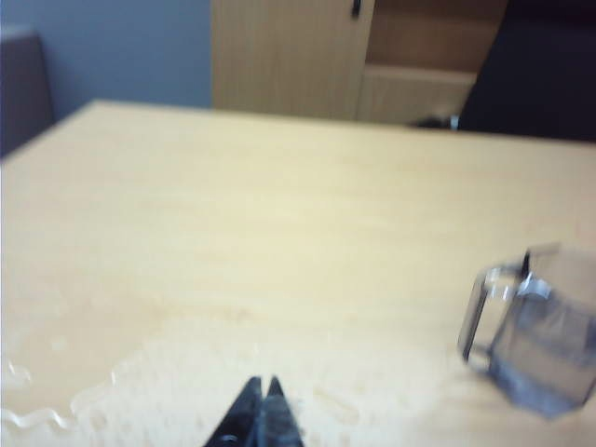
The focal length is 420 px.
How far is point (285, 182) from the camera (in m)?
0.617
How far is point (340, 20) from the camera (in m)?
1.396
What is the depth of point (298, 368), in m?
0.319
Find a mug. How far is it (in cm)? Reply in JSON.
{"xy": [535, 336], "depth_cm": 27.5}
